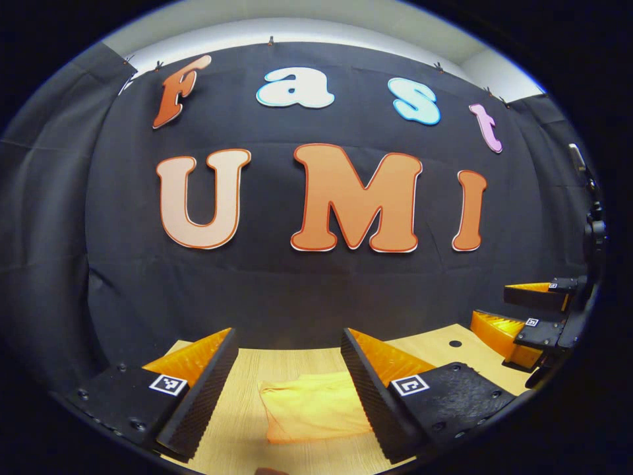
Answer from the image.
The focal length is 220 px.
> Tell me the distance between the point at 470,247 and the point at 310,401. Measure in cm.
Approximately 74.9 cm.
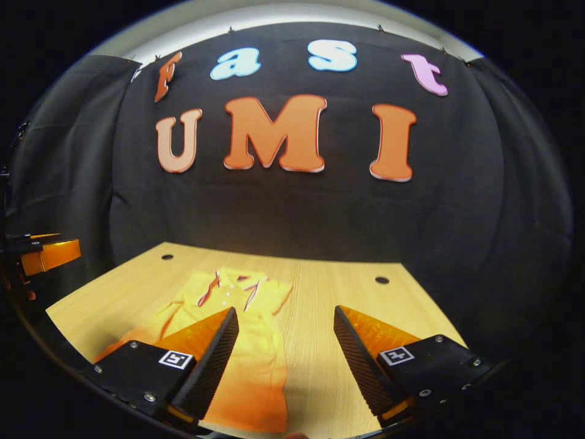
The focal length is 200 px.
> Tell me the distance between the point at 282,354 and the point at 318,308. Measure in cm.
Approximately 18.5 cm.
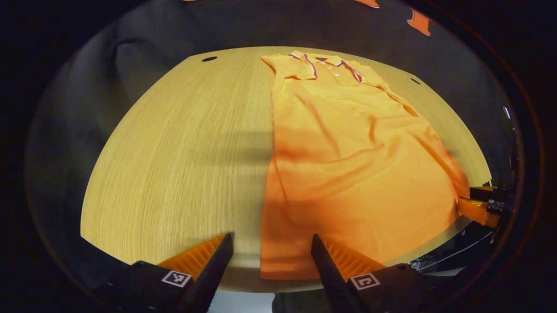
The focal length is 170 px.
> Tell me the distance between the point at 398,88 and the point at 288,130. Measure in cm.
Approximately 44.2 cm.
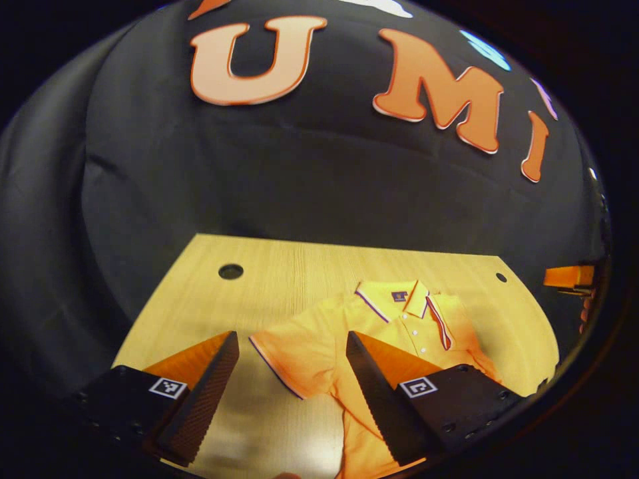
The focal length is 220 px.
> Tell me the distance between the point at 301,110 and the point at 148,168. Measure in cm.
Approximately 37.8 cm.
